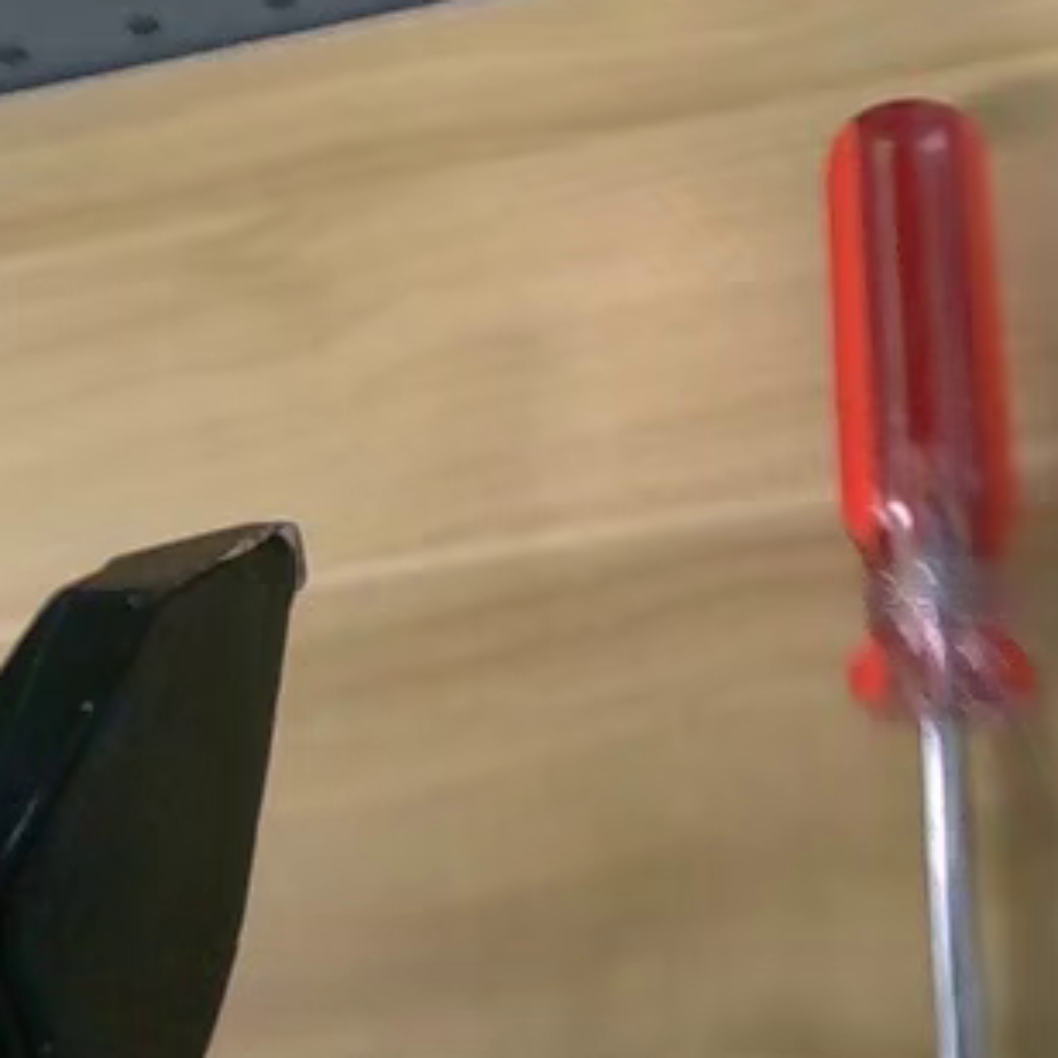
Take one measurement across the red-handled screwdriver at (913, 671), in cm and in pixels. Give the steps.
Real size ~ 2.2 cm
Edge pixels: (852, 675), (1024, 664)
Apparent size = sqrt((1024 - 852)**2 + (675 - 664)**2) = 172 px
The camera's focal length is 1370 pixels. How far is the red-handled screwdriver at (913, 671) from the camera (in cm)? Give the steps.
Distance = focal length * real size / apparent size = 1370 * 2.2 / 172 = 17.5 cm
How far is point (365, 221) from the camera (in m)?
0.224
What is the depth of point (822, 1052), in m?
0.165
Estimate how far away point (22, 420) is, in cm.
22.6
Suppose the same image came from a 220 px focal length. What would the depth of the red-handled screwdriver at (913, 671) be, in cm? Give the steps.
Distance = focal length * real size / apparent size = 220 * 2.2 / 172 = 2.8 cm
